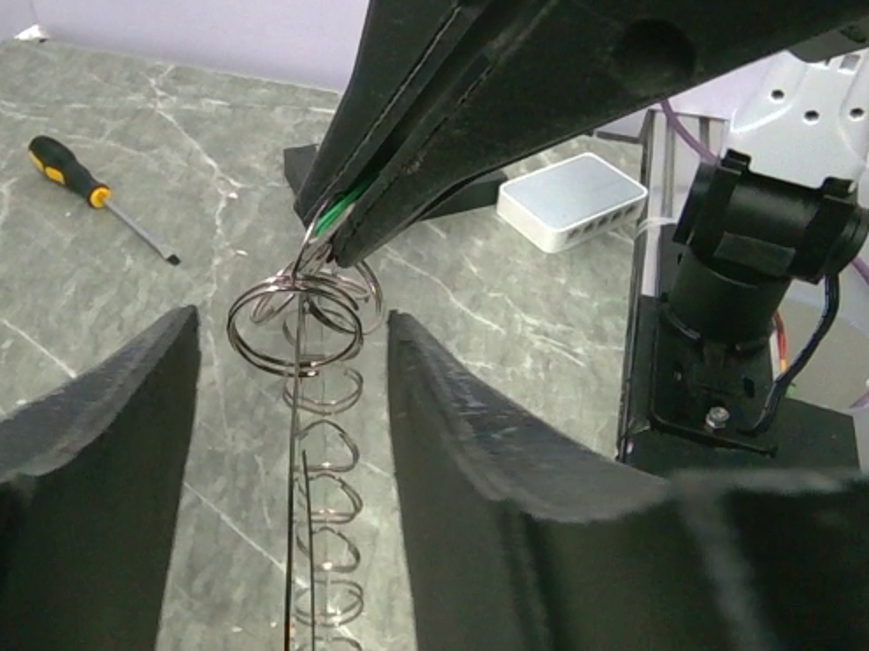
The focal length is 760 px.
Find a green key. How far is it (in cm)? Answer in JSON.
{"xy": [332, 218], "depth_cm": 13.1}
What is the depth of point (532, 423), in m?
0.090
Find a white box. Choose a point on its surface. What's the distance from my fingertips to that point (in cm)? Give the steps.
Where the fingertips would meet: pixel (291, 323), depth ≈ 14.9 cm
White box: pixel (576, 200), depth ≈ 58.9 cm
Forward = object depth − fingertip depth = 58.9 − 14.9 = 44.0 cm
Right of the fingertips ≈ 20.4 cm
Down from the fingertips ≈ -4.4 cm
Total distance = √(forward² + right² + down²) = √(44.0² + 20.4² + (-4.4)²) = 48.7 cm
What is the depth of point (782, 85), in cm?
37.6
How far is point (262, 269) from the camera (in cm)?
56.1
